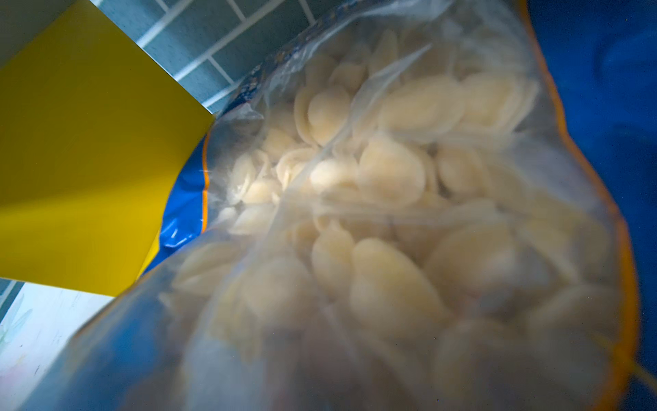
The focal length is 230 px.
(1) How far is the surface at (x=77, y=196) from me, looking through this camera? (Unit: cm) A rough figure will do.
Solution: 16 centimetres.
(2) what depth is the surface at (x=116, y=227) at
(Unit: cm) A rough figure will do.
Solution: 18 centimetres.
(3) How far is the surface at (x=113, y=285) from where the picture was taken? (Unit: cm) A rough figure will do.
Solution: 18 centimetres.
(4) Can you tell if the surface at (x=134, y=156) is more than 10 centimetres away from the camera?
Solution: Yes.
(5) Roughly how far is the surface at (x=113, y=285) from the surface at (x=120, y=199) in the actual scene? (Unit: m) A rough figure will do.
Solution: 0.06 metres.
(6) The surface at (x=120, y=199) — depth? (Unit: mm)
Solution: 186 millimetres.
